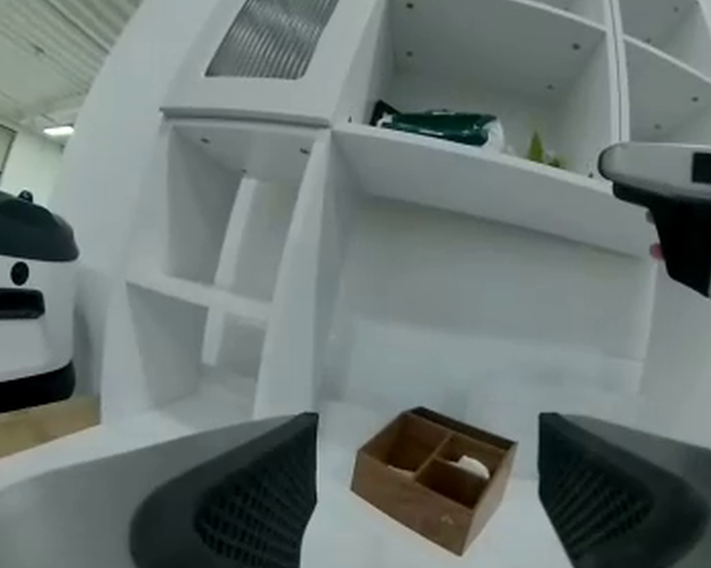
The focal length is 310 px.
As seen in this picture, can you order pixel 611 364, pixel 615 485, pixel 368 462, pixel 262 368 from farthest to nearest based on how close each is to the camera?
pixel 611 364
pixel 368 462
pixel 262 368
pixel 615 485

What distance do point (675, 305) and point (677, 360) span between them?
0.377 feet

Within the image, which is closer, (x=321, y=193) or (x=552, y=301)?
(x=321, y=193)

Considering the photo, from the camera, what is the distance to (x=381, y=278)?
0.643 m

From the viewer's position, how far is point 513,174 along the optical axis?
1.179 feet

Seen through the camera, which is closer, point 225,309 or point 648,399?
point 225,309

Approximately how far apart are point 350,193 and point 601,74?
479 mm

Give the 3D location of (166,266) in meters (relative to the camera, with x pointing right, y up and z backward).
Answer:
(-0.323, 0.027, -0.507)

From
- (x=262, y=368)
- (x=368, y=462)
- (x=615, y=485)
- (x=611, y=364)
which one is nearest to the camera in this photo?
(x=615, y=485)

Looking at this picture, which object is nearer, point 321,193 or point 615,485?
point 615,485

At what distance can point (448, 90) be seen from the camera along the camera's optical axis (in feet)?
1.934

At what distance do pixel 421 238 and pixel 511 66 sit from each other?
1.347 ft

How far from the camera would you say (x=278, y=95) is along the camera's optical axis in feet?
1.264

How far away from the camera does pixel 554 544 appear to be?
0.303 m

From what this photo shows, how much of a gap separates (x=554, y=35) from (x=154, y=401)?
969 mm

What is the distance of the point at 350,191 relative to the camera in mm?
529

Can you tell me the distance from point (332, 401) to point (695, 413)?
2.260 ft

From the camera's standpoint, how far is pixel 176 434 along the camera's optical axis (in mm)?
475

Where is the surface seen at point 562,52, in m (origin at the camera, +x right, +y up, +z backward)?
(0.362, 0.437, -0.399)

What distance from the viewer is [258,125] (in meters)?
0.402

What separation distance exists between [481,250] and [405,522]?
1.646 feet

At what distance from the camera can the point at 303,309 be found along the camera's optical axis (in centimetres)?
44.5

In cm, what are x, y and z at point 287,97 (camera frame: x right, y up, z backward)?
(-10.1, 24.9, -38.3)
